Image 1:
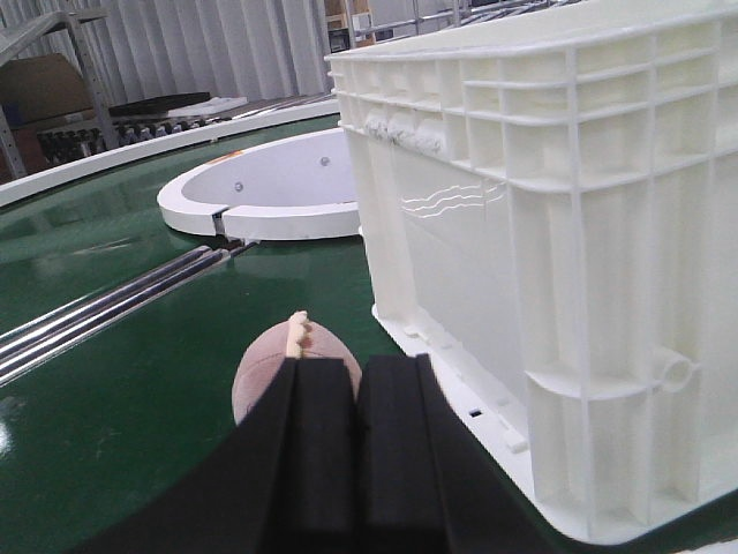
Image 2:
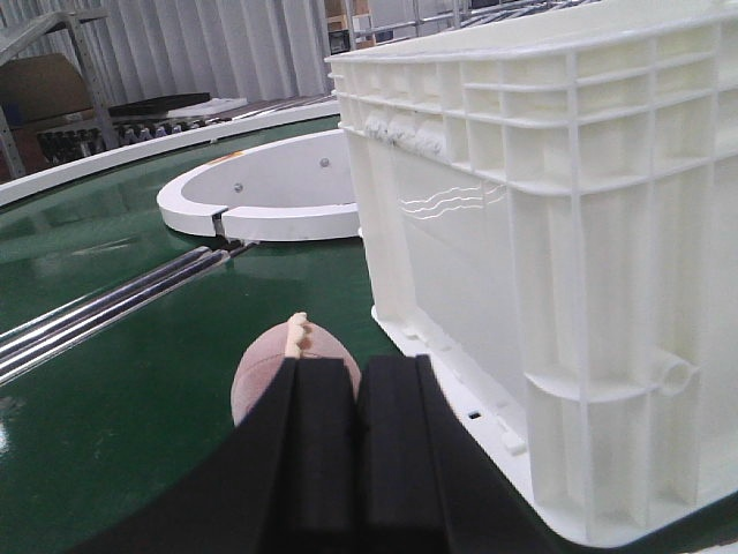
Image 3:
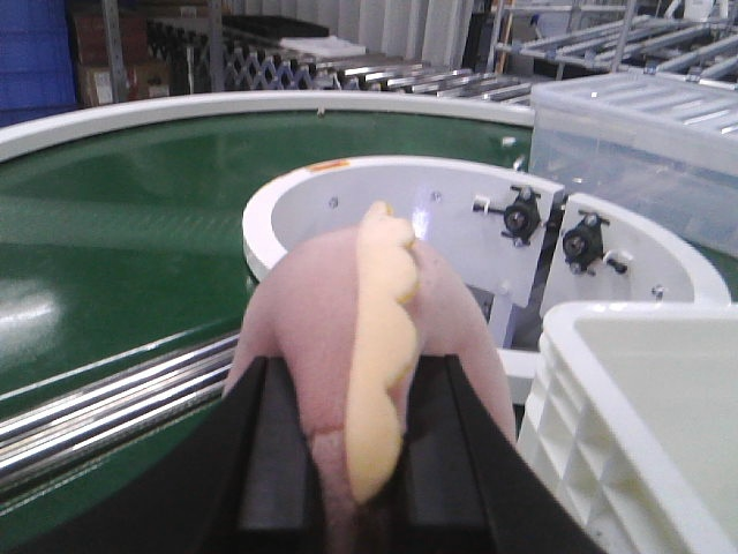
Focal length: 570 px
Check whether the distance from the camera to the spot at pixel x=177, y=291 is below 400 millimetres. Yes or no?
No.
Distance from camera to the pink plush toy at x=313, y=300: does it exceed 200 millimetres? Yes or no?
No.
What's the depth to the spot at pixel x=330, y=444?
Around 94 millimetres.
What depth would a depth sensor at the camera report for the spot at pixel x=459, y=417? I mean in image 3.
Around 98 millimetres.
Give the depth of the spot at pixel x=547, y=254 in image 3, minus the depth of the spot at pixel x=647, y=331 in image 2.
782 millimetres.
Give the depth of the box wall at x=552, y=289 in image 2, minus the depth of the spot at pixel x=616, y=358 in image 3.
-42 millimetres.
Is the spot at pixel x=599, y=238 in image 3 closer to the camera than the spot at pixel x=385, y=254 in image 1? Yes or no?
No.
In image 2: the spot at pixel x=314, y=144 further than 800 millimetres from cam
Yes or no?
Yes.
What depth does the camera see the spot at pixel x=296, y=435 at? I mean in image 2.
Around 91 millimetres.
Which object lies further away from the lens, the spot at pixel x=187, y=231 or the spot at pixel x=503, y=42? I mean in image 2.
The spot at pixel x=187, y=231.
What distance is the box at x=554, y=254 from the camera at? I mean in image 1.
Around 224 millimetres.
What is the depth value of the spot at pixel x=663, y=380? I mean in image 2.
Around 238 millimetres.
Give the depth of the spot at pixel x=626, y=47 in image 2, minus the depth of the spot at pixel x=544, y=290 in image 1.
-49 millimetres.
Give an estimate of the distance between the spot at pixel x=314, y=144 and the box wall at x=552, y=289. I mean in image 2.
Around 1043 millimetres.
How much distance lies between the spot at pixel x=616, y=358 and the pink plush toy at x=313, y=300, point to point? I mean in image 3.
Around 213 millimetres.
